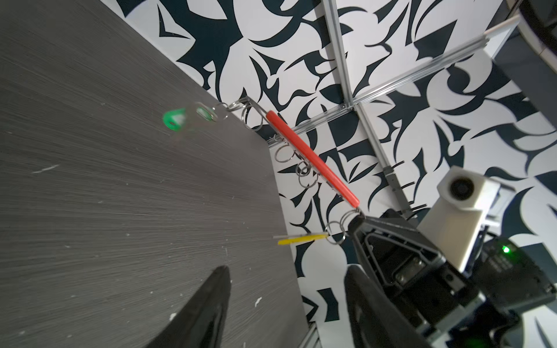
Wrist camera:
1. How far back from the lens is the tiny green-headed key at <175, 119>? Give it in mm.
433
2. I'd like the distance from the camera to pixel <246, 162>. Give it in mm.
678
3. 1000 mm: is pixel <337, 79> farther than that from the camera?
no
4. Find the depth of pixel <86, 186>. Give it in mm.
249
5. Please report the distance between the lens and pixel <501, 162>. Give it in mm.
635
6. quick q: pixel <294, 192> under 1100 mm from the cam?
yes
7. Between the tiny green-headed key at <175, 119> and pixel <86, 186>, how far is it? Give it in mm.
221
